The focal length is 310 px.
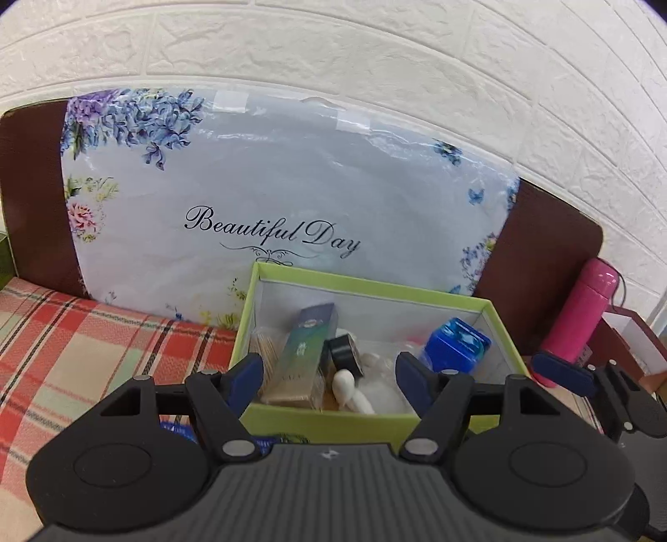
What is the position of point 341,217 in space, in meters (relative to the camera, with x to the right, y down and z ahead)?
(0.012, -0.061, 0.286)

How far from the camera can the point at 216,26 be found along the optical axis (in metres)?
0.193

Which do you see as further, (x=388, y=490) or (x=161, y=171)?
(x=161, y=171)

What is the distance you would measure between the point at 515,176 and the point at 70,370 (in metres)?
0.514

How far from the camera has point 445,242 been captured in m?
0.306

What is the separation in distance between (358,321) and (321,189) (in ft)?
0.513

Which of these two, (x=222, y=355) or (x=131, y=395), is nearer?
(x=131, y=395)

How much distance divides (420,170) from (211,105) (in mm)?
195

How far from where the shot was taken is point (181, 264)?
30.3 centimetres

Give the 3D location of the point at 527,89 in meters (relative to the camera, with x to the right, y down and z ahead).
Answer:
(0.211, -0.204, 0.231)

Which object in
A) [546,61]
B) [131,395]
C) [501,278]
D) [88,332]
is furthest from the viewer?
[501,278]

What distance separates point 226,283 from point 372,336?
17.9cm

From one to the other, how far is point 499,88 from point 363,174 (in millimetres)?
177

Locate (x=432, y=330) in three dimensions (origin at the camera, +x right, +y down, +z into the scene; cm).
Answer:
(12.6, 6.0, 36.4)

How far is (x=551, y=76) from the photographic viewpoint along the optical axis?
21.7 centimetres

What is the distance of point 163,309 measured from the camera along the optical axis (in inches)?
13.30

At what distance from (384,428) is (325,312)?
0.141m

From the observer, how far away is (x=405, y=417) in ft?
0.650

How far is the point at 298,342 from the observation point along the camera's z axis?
0.919 ft

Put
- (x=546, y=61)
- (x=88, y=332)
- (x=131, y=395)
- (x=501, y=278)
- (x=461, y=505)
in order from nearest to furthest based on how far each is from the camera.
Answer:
(x=461, y=505) < (x=131, y=395) < (x=546, y=61) < (x=88, y=332) < (x=501, y=278)

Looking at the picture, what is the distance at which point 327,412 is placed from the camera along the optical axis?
191 millimetres

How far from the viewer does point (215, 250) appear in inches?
11.68

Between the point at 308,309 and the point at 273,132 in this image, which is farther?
the point at 308,309
